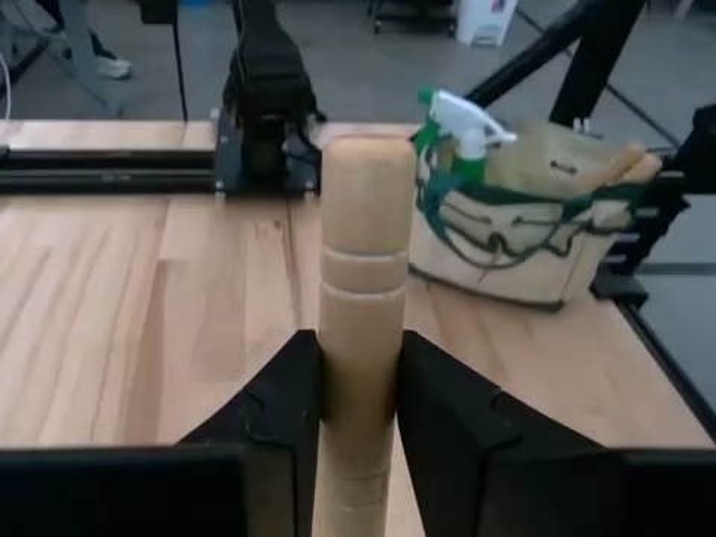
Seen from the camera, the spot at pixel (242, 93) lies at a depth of 495 mm.
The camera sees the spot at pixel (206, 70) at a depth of 2770 mm.
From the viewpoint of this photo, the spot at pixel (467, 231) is 422 mm away.
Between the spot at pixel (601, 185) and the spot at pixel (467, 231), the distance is 115 mm.
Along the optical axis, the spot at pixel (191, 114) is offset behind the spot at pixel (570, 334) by 1898 mm.
